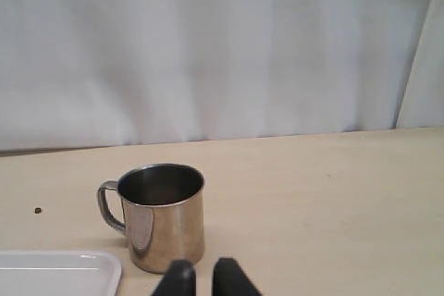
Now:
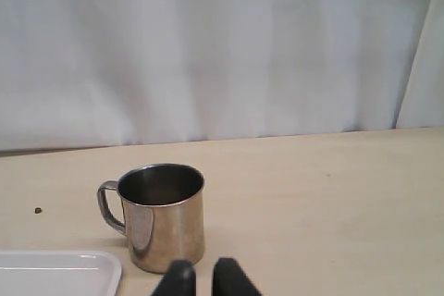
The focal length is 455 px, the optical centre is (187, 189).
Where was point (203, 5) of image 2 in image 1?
[203, 4]
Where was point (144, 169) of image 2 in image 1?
[144, 169]
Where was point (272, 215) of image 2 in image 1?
[272, 215]
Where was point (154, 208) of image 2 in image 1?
[153, 208]
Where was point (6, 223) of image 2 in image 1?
[6, 223]
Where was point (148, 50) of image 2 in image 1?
[148, 50]
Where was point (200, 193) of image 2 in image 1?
[200, 193]
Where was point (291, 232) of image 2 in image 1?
[291, 232]
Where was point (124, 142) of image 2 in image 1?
[124, 142]
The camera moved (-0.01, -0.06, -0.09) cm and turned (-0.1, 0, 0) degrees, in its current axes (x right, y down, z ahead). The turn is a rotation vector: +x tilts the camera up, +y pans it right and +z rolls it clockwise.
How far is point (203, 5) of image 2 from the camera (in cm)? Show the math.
Match in image 1: (203, 4)
Lens distortion: small
Without the rotation = (203, 4) rotated by (0.1, 0, 0) degrees = (203, 3)
Disparity in y = 3 − 5 = -2 px, too small to triangulate
Depth ≈ 59.2 cm
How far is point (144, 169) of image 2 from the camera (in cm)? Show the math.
Match in image 1: (144, 169)
Lens distortion: small
Without the rotation = (144, 169) rotated by (0.1, 0, 0) degrees = (144, 168)
Disparity in y = 168 − 169 = -1 px, too small to triangulate
Depth ≈ 45.3 cm
